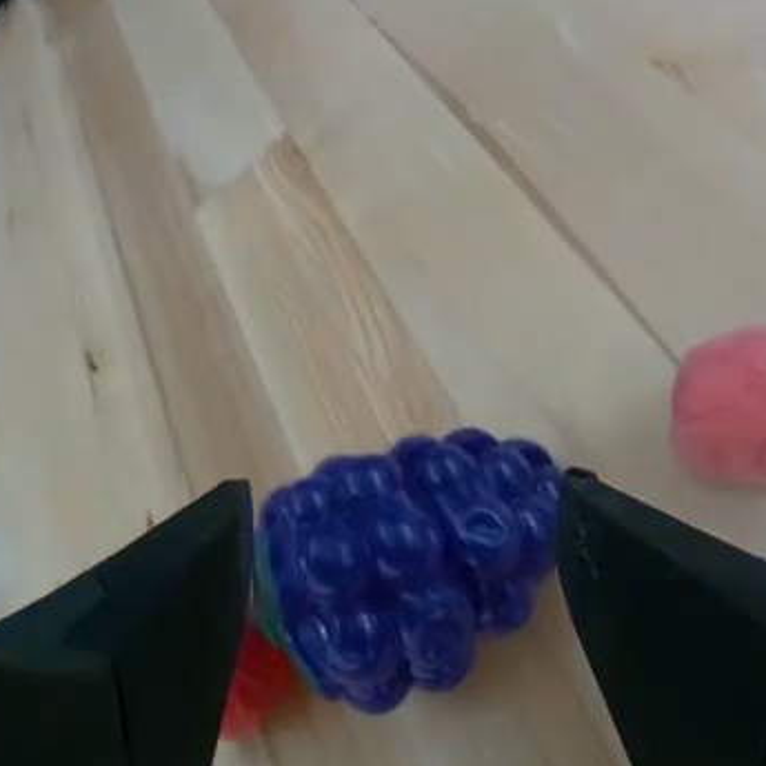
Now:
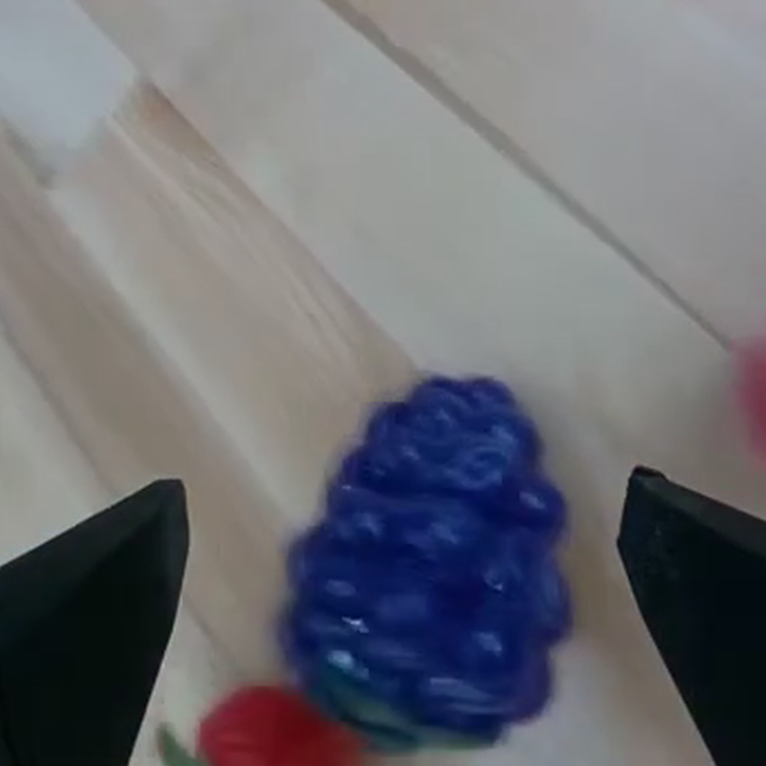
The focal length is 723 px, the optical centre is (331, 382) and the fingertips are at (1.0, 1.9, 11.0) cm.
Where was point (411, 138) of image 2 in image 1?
[471, 191]
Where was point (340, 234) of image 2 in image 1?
[401, 262]
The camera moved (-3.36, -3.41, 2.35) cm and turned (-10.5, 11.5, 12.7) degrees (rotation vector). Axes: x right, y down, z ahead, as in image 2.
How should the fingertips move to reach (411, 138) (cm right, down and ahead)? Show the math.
In image 1: (471, 191)
Lens distortion: small
Without the rotation = (471, 191) rotated by (10.5, -11.5, -12.7) degrees = (267, 33)
Shift in x = 267 − 411 = -144 px
Pixels from centre = 267 − 331 = -64 px
Depth = (focal length × move right − pixels from centre × move ahead) / shift = (723 × (-3.36) − (-64) × 2.35) / (-144) = (-2429.28 − (-150.4)) / (-144) = -2278.88 / (-144) = 15.8 cm
Right of the camera = (x − centre x) × depth / focal length = (411 − 331) × 15.8 / 723 = 1.7 cm
Down from the camera = (y − centre y) × depth / focal length = (138 − 382) × 15.8 / 723 = -5.3 cm
From the fingertips = (right, down, depth) − fingertips = (1.7, -5.3, 15.8) − (1.0, 1.9, 11.0) = (0.7, -7.2, 4.8) cm
If I closed now, would that point be between the fingertips? no
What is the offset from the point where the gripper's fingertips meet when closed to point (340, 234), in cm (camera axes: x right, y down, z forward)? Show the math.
In image 1: (401, 262)
Lens distortion: small
Without the rotation = (401, 262) rotated by (10.5, -11.5, -12.7) degrees = (211, 123)
Shift in x = 211 − 340 = -129 px
Pixels from centre = 211 − 331 = -120 px
Depth = (focal length × move right − pixels from centre × move ahead) / shift = (723 × (-3.36) − (-120) × 2.35) / (-129) = (-2429.28 − (-282)) / (-129) = -2147.28 / (-129) = 16.6 cm
Right of the camera = (x − centre x) × depth / focal length = (340 − 331) × 16.6 / 723 = 0.2 cm
Down from the camera = (y − centre y) × depth / focal length = (234 − 382) × 16.6 / 723 = -3.4 cm
From the fingertips = (right, down, depth) − fingertips = (0.2, -3.4, 16.6) − (1.0, 1.9, 11.0) = (-0.8, -5.3, 5.6) cm
If I closed now, would that point be between the fingertips? no
